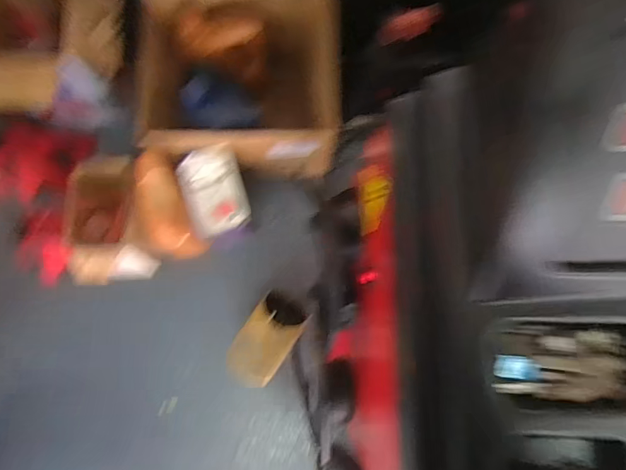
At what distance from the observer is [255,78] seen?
1.05 m

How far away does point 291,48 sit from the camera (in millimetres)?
1032

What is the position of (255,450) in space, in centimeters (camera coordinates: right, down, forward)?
(-15.0, 55.7, 109.6)

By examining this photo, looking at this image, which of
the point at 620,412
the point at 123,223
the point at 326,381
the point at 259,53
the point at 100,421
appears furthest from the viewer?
the point at 100,421

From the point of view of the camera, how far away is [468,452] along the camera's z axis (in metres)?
0.36

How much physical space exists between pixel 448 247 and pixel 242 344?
0.58m

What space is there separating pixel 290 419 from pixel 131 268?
0.55 meters

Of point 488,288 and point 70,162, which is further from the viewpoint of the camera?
point 70,162

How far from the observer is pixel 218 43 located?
3.049 feet

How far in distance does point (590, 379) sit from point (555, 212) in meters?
0.15

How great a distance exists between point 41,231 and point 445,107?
3.327ft

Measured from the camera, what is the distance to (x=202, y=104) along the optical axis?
0.92 meters

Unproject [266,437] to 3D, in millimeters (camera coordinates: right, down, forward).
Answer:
(-120, 520, 1089)

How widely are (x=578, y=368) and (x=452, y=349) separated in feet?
0.36

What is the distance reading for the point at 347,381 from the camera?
0.81m

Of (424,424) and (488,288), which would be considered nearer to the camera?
(488,288)

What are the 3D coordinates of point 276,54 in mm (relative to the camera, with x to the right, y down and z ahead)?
(-89, -442, 1033)

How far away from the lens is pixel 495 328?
373 mm

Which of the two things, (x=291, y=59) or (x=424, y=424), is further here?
(x=291, y=59)

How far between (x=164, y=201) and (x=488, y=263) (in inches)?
29.09

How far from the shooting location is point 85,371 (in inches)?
45.25

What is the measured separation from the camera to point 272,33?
3.224 feet

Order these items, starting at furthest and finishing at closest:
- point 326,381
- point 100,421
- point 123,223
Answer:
point 100,421 → point 123,223 → point 326,381
